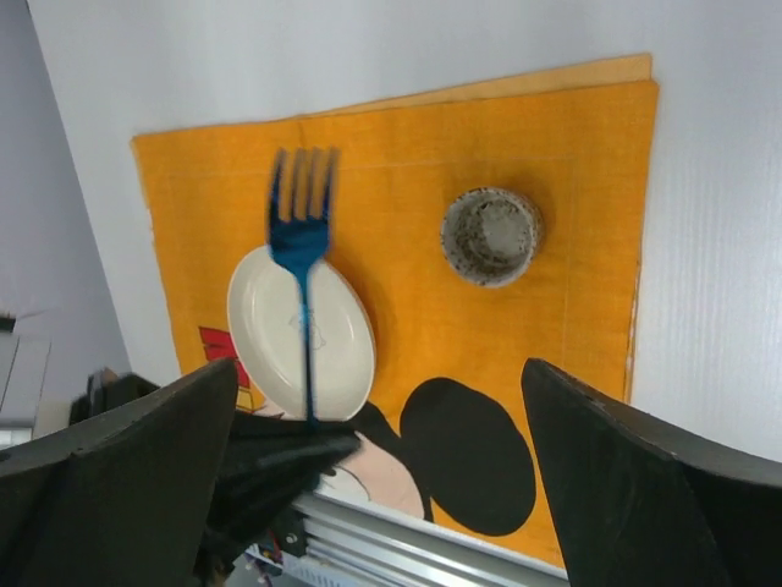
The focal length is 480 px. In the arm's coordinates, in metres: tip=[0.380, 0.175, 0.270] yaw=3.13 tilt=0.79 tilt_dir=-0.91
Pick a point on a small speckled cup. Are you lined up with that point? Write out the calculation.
Small speckled cup: pixel (489, 235)
Going straight down, the gripper lands at: (560, 245)
Error right in the image ≈ -0.055 m
Error up in the image ≈ 0.003 m
Image right, in the arm's axes = (cos(yaw), sin(yaw)) = (cos(3.13), sin(3.13)) = (-1.000, 0.012)
Image up, in the arm's axes = (-sin(yaw), cos(yaw)) = (-0.012, -1.000)
Move = error right × image right + error up × image up = -0.055 × (-1.000, 0.012) + 0.003 × (-0.012, -1.000) = (0.055, -0.004) m
Goal = tip + move = (0.380, 0.175) + (0.055, -0.004) = (0.435, 0.171) m
Distance to move = √(0.055² + (-0.004)²) = 0.055 m
Lined up (within 0.02 m)? 0.055 ≥ 0.02, so no
